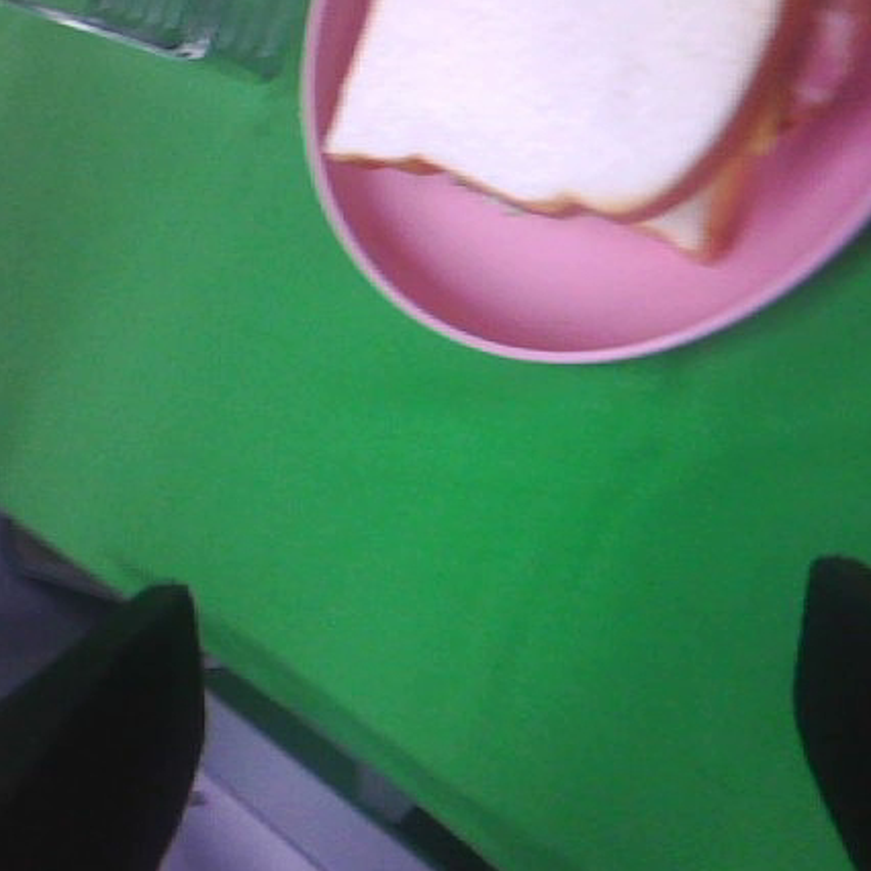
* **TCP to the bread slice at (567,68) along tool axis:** 185 millimetres
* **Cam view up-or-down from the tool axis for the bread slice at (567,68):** Up
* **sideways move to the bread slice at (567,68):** 26 millimetres to the right
